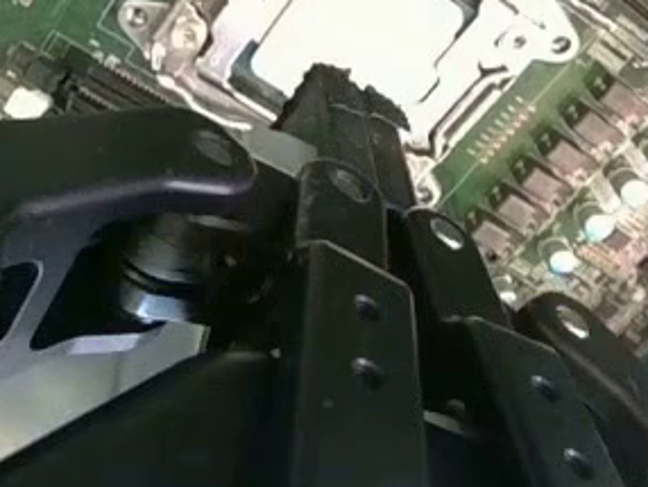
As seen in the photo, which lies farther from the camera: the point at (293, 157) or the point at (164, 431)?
the point at (293, 157)
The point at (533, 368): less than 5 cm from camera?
no
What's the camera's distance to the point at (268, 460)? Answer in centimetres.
7.4 cm
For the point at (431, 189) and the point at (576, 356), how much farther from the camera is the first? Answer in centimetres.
14.3 cm
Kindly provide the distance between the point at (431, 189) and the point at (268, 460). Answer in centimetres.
18.8 cm
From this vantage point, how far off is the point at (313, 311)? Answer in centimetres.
8.8 cm
